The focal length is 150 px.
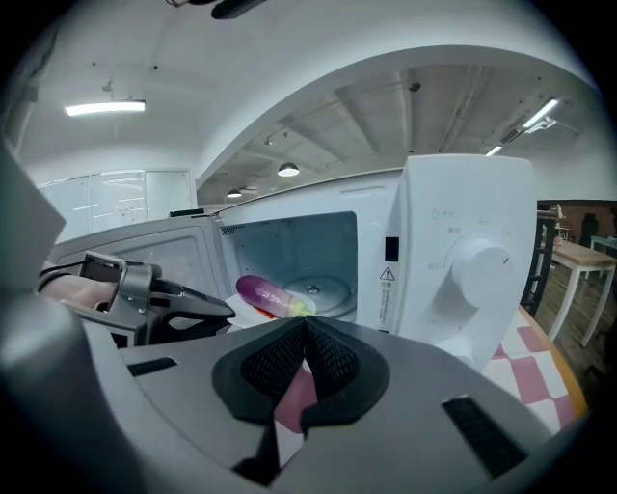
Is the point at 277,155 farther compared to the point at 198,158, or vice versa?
the point at 277,155

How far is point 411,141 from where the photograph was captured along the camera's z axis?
3454 mm

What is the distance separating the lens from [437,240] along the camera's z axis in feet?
0.24

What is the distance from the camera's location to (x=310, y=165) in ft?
16.25

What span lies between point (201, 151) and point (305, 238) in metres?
3.34

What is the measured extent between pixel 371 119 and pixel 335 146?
55.01 inches

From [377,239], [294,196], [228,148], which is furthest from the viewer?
[228,148]

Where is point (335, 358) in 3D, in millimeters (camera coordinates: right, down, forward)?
(15, 66, 70)

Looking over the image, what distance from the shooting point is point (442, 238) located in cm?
7.1

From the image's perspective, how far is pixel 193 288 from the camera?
250mm

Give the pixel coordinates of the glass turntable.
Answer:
[318, 288]

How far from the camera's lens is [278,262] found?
0.46 meters

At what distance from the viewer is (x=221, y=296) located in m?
0.29

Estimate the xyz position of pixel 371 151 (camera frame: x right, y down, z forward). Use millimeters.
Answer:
(2128, -3123, 4252)

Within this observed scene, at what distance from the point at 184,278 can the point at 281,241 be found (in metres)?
0.29

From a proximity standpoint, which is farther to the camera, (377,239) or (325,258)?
(325,258)

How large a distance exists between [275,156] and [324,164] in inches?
73.29

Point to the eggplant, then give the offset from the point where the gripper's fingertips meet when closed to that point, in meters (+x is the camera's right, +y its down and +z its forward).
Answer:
(270, 293), offset (-0.050, 0.021, 0.097)

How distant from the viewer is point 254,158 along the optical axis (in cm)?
394.1
